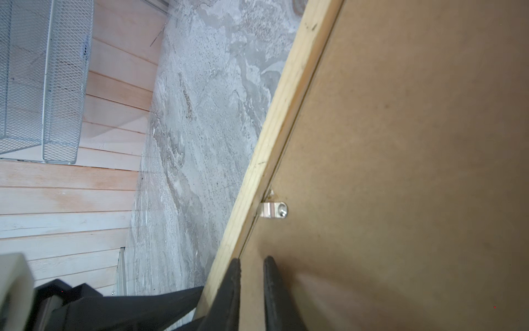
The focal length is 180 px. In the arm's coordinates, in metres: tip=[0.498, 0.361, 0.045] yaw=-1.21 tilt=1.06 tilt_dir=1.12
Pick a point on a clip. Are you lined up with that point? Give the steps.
Clip: at (273, 210)
Where the gripper would land if lowered vertically: (261, 265)
Offset right in the picture ≈ 0.011 m
Offset up in the picture ≈ 0.027 m
Picture right, in the arm's axes = (cos(yaw), sin(yaw)) = (cos(-1.21), sin(-1.21)) = (0.353, -0.936)
Picture up, in the arm's axes = (-sin(yaw), cos(yaw)) = (0.936, 0.353)
Move = offset right × picture right + offset up × picture up = 0.011 × (0.353, -0.936) + 0.027 × (0.936, 0.353) = (0.029, -0.001) m
New position = tip + move = (0.498, 0.361) + (0.029, -0.001) = (0.527, 0.360) m
Length of the move = √(0.029² + (-0.001)²) = 0.029 m
Lined up (within 0.02 m)? 0.029 ≥ 0.02, so no
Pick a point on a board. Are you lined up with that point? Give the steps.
Board: at (401, 143)
Where the gripper would land if lowered vertically: (261, 265)
Offset right in the picture ≈ 0.068 m
Offset up in the picture ≈ 0.046 m
Picture right, in the arm's axes = (cos(yaw), sin(yaw)) = (cos(-1.21), sin(-1.21)) = (0.353, -0.936)
Picture up, in the arm's axes = (-sin(yaw), cos(yaw)) = (0.936, 0.353)
Move = offset right × picture right + offset up × picture up = 0.068 × (0.353, -0.936) + 0.046 × (0.936, 0.353) = (0.067, -0.047) m
New position = tip + move = (0.498, 0.361) + (0.067, -0.047) = (0.565, 0.314) m
Length of the move = √(0.067² + (-0.047)²) = 0.082 m
Lined up (within 0.02 m)? 0.082 ≥ 0.02, so no
